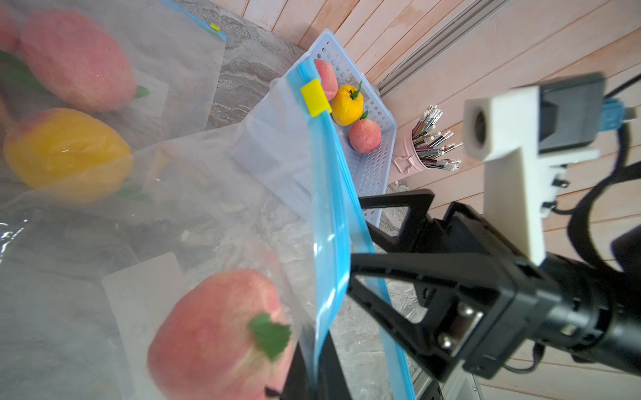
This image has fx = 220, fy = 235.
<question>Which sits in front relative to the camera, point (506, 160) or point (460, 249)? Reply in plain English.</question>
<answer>That would be point (506, 160).</answer>
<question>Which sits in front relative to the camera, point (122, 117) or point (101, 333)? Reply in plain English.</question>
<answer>That would be point (101, 333).</answer>
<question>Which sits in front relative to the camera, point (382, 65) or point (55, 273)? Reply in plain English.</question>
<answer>That would be point (55, 273).</answer>
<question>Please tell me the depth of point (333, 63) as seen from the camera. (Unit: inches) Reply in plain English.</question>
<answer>Maybe 18.4in.</answer>
